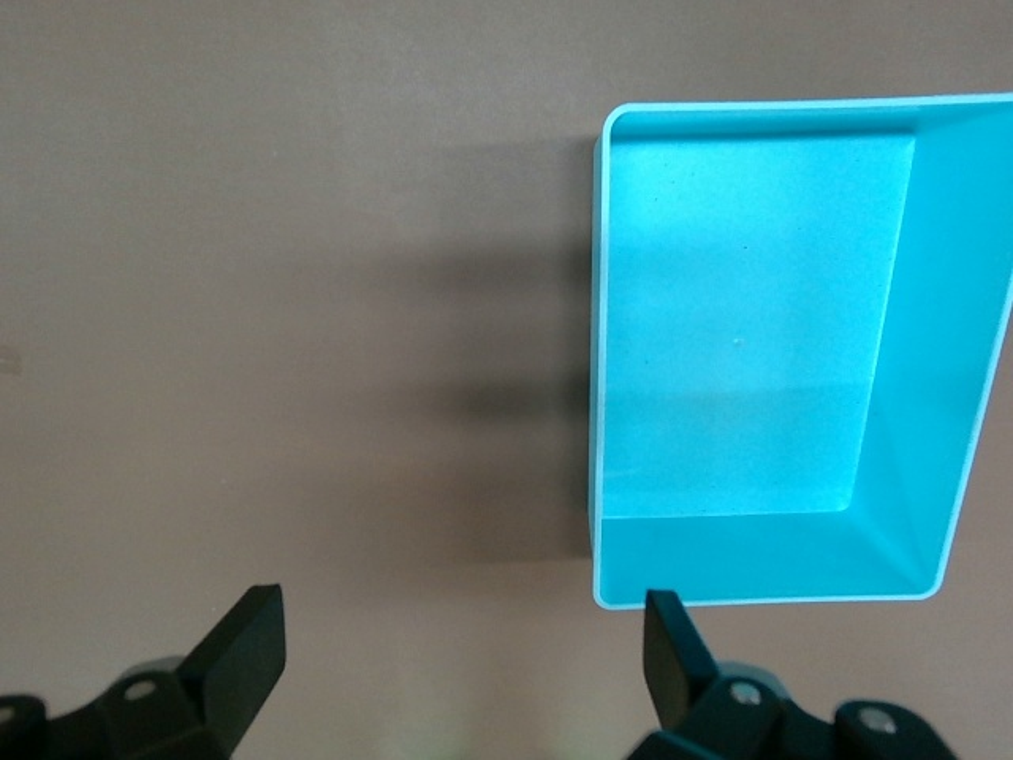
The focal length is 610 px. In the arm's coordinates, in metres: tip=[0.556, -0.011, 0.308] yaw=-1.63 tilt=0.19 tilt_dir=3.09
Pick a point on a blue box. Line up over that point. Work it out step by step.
Blue box: at (803, 260)
Where the gripper would land: (490, 339)
Error right in the image ≈ 0.228 m
Error up in the image ≈ 0.057 m
Image right, in the arm's axes = (cos(yaw), sin(yaw)) = (cos(-1.63), sin(-1.63)) = (-0.059, -0.998)
Image up, in the arm's axes = (-sin(yaw), cos(yaw)) = (0.998, -0.059)
Move = error right × image right + error up × image up = 0.228 × (-0.059, -0.998) + 0.057 × (0.998, -0.059) = (0.043, -0.231) m
New position = tip + move = (0.556, -0.011) + (0.043, -0.231) = (0.599, -0.242) m
Distance to move = √(0.043² + (-0.231)²) = 0.235 m
Lined up to begin with (within 0.02 m)? 0.235 ≥ 0.02, so no
